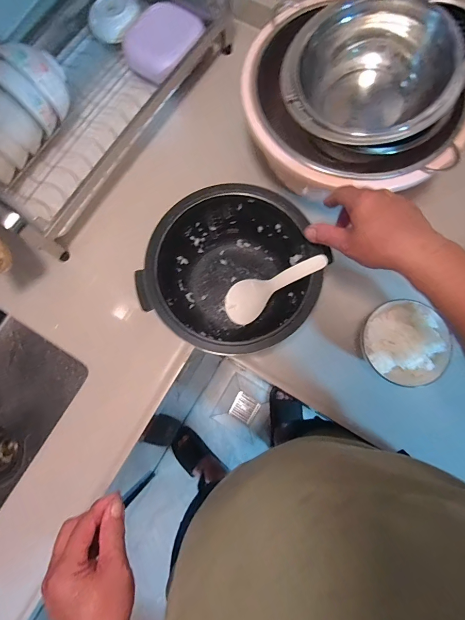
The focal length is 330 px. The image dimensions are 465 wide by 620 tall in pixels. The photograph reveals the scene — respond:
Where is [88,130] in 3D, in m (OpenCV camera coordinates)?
(-0.262, -0.328, 0.604)

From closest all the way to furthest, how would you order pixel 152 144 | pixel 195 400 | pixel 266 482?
pixel 266 482, pixel 152 144, pixel 195 400

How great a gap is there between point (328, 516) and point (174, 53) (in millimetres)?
724

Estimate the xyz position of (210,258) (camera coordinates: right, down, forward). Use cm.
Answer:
(-3.7, -8.9, 56.6)

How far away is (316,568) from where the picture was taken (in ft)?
0.73

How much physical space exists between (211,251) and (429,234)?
0.33 meters

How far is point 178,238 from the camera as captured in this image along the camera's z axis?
0.53 m

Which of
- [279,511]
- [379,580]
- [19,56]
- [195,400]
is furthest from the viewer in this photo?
[195,400]

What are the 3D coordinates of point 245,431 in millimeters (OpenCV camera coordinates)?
(51, 490, 1334)

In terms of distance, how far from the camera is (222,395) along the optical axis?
1368 millimetres

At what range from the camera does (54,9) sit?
63.4 centimetres

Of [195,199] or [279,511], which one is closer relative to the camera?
[279,511]

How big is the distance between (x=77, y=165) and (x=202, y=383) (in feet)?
3.21

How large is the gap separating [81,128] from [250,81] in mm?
332

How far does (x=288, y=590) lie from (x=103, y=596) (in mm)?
199

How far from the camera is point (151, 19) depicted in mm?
579

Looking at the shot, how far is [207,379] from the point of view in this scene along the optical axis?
137.8cm

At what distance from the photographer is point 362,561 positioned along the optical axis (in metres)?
0.21

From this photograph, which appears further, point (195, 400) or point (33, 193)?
point (195, 400)

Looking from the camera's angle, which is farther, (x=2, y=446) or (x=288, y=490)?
(x=2, y=446)

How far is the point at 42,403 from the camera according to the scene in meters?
0.78

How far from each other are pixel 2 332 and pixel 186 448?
0.80 meters

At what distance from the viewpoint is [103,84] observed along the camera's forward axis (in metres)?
0.62
